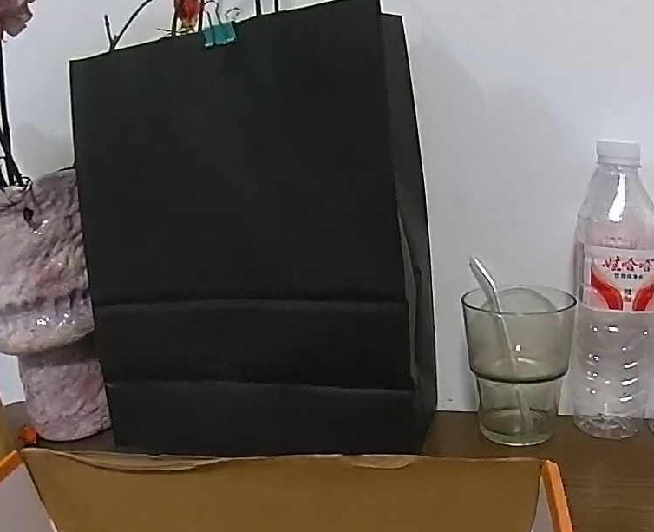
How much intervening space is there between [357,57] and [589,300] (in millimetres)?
233

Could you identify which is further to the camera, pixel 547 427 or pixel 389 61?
pixel 547 427

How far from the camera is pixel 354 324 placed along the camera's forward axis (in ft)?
1.407

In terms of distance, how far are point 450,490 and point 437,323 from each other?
0.752 ft

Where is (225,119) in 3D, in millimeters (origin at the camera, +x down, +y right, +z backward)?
(-103, -69, -436)

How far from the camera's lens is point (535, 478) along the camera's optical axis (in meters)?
0.304

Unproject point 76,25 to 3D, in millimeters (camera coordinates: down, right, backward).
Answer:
(-248, -236, -569)

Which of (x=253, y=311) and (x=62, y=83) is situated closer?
(x=253, y=311)

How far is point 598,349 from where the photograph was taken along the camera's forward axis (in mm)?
448

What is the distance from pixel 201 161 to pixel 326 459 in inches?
9.05

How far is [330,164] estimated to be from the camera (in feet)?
1.352

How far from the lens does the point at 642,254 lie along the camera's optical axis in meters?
0.420

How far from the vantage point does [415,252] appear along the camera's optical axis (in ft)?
1.475

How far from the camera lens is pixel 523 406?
45.3 cm

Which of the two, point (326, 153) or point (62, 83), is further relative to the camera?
point (62, 83)

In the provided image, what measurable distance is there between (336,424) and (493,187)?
22.2cm

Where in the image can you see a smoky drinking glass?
(519, 367)

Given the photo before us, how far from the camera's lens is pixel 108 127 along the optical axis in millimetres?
462
